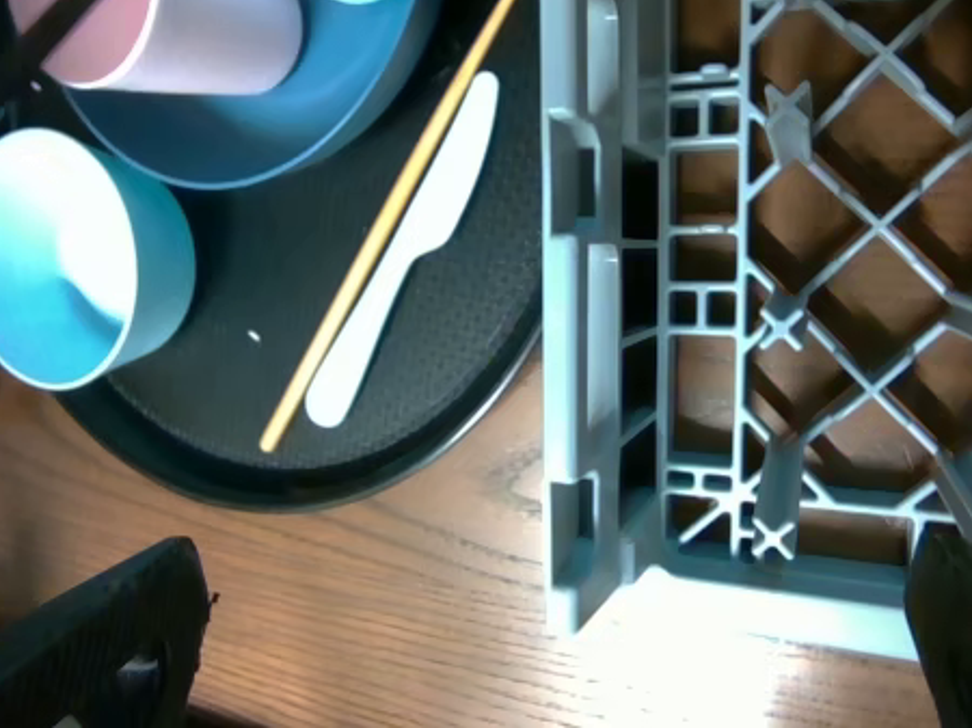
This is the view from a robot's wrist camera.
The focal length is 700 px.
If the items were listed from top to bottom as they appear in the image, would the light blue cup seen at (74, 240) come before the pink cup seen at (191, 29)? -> no
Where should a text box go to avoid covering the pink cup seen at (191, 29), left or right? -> right
